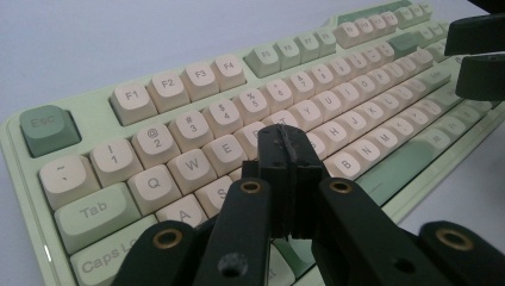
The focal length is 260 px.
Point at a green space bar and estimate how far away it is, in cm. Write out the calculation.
Location: (382, 181)
Endpoints: (388, 157), (408, 180)
Apparent span = √((408 − 388)² + (180 − 157)²) = 30 px
Actual span ≈ 1.7 cm
Distance from the camera = focal length × actual span ÷ apparent span = 260 × 1.7 ÷ 30 = 14.7 cm
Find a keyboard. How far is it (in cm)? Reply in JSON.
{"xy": [125, 155], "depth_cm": 11.2}
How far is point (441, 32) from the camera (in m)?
0.24
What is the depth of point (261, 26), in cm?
25.1
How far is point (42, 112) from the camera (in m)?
0.11
